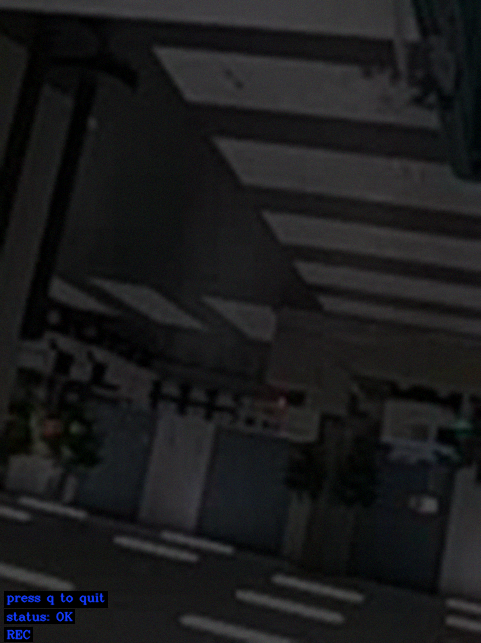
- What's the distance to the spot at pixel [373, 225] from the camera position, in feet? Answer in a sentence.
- From the lens, the spot at pixel [373, 225] is about 13.9 feet away.
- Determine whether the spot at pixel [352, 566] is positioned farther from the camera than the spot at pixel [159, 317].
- Yes.
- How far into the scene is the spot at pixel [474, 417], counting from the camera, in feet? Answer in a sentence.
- The camera is separated from the spot at pixel [474, 417] by 30.8 feet.
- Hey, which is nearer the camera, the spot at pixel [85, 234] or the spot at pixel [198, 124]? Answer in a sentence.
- The spot at pixel [85, 234] and the spot at pixel [198, 124] differ in depth, and the closer of them is the spot at pixel [198, 124].
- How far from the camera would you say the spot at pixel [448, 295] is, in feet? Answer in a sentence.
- The z-distance from the camera to the spot at pixel [448, 295] is 17.3 feet.
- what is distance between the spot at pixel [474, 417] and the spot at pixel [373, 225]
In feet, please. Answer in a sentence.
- The vector from the spot at pixel [474, 417] to the spot at pixel [373, 225] has a length of 18.4 feet.
